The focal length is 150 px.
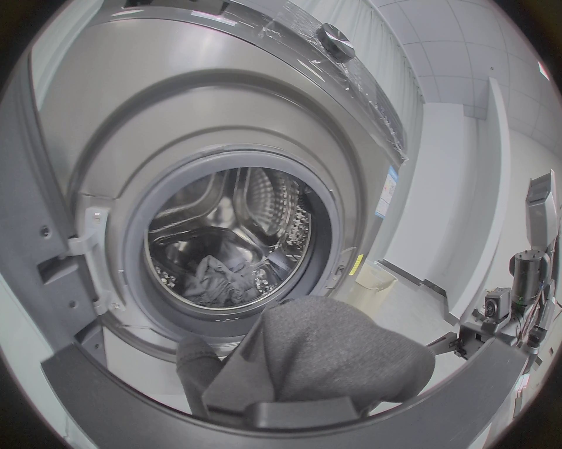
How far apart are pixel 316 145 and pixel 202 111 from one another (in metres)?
0.131

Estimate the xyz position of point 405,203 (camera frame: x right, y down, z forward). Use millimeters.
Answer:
(1867, -321, 1858)

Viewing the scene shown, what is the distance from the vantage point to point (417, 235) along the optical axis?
66.81 inches

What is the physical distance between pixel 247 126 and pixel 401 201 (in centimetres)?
239.0

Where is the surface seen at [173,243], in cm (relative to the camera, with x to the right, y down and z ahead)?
(-31.0, 5.7, 38.6)

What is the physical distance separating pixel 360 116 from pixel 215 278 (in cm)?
42.1

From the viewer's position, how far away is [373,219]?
0.291 m

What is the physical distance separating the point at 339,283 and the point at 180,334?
32.8cm

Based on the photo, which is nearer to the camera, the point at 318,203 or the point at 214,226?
the point at 318,203

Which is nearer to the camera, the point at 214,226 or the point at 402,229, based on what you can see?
the point at 214,226

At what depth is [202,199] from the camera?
376 mm

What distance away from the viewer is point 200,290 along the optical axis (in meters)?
0.287

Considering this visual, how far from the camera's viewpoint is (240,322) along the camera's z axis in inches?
10.48

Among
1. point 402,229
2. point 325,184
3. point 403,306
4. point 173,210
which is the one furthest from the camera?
point 402,229

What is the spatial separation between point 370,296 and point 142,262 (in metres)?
0.699

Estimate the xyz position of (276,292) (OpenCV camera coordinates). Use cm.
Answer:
(-0.9, 15.7, 33.3)

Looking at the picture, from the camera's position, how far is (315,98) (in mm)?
137

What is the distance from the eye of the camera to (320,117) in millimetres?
155

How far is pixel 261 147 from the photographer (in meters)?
0.139

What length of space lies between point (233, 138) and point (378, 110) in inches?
9.14

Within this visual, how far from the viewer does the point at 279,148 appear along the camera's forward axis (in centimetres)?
14.9

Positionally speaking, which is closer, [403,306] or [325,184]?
[325,184]

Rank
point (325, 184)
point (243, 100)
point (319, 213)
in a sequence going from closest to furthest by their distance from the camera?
point (243, 100)
point (325, 184)
point (319, 213)
